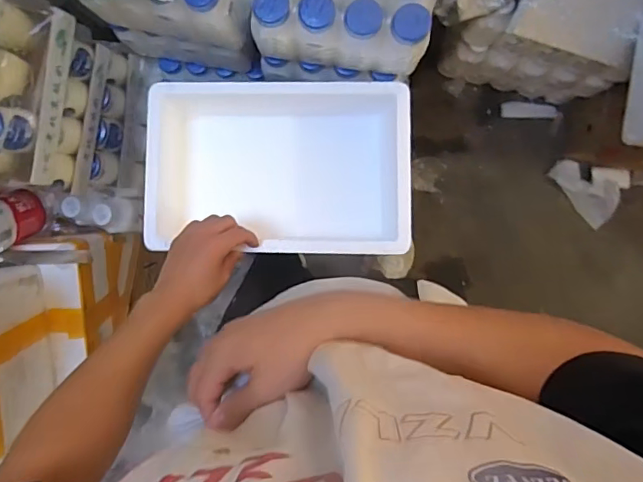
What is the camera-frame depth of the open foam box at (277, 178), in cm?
69.7
